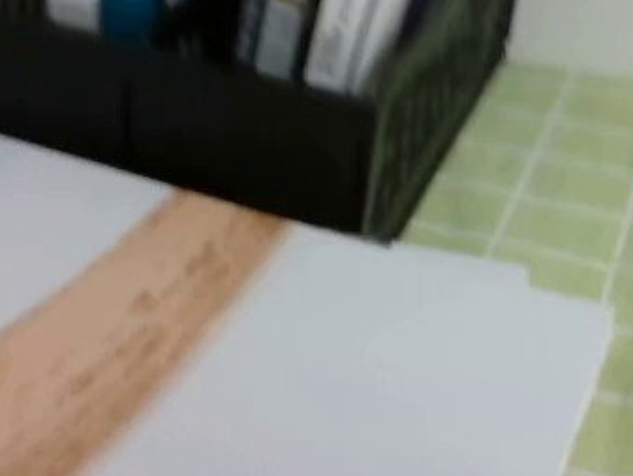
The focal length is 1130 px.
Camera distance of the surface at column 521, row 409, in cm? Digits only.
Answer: 30.2
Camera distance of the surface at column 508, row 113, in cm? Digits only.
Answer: 52.8
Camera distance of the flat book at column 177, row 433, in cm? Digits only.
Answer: 29.2
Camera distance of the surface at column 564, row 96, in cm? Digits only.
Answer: 54.5
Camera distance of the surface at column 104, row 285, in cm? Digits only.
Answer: 34.2
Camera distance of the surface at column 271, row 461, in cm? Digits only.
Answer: 28.5
